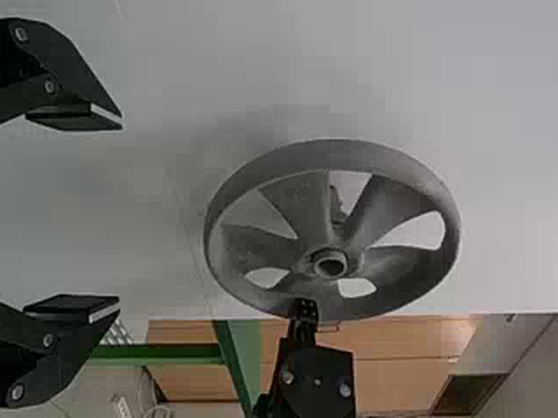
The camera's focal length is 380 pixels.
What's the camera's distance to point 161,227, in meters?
0.538 m
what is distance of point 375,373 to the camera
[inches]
82.2 in
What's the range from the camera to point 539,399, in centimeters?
229.8 cm
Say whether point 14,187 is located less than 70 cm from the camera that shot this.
yep
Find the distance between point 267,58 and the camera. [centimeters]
37.6 cm
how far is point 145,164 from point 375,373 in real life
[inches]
79.6 in
